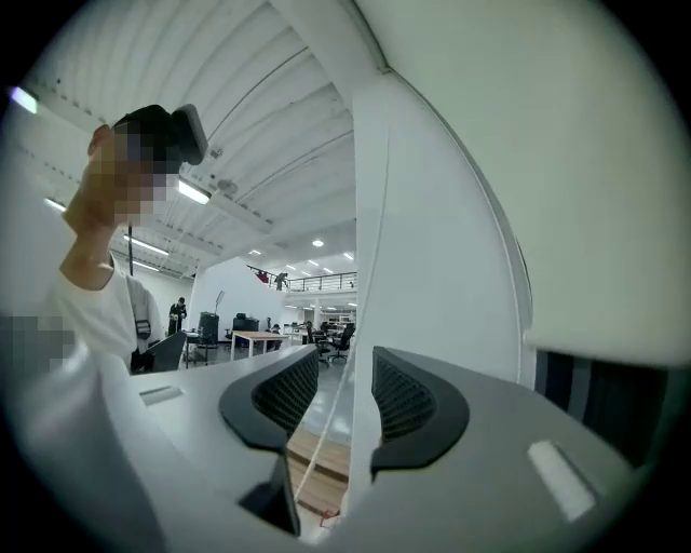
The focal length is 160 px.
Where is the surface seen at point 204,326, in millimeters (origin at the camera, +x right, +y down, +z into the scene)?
(-3415, 1329, 3100)

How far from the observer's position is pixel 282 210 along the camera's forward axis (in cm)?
203.3

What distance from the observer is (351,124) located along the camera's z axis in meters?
1.010

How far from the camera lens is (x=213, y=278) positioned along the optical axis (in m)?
3.567

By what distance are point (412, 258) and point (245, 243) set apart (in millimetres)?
3009

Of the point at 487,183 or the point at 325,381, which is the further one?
the point at 325,381

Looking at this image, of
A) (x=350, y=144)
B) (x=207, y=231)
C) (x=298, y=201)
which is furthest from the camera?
(x=207, y=231)

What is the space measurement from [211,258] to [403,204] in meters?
4.474

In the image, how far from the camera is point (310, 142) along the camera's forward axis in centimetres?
114.9

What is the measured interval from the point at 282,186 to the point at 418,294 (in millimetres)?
1925

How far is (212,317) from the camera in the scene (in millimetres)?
3427

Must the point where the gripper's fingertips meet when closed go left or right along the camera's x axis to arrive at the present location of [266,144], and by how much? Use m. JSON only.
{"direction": "left", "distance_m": 0.691}

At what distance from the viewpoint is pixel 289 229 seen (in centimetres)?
212.0

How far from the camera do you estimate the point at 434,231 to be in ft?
0.646

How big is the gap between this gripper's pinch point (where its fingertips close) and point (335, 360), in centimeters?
413.9

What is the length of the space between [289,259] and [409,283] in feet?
13.663

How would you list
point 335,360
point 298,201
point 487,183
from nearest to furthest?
point 487,183, point 298,201, point 335,360

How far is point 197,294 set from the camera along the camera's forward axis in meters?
3.293

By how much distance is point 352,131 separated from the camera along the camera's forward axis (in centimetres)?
106.4

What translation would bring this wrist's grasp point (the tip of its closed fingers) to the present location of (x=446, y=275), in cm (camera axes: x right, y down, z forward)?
(12.7, -4.8, 7.0)

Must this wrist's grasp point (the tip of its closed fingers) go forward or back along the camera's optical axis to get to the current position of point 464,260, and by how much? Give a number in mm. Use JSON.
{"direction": "forward", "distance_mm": 63}

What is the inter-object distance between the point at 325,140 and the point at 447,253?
4.848ft

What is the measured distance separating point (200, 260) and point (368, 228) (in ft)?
16.259

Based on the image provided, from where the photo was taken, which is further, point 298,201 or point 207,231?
point 207,231

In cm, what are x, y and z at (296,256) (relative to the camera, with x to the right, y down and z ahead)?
(-125.1, -39.1, 401.3)

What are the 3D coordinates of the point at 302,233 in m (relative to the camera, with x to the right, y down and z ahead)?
(-0.586, -0.521, 2.154)

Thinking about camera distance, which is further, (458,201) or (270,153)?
(270,153)
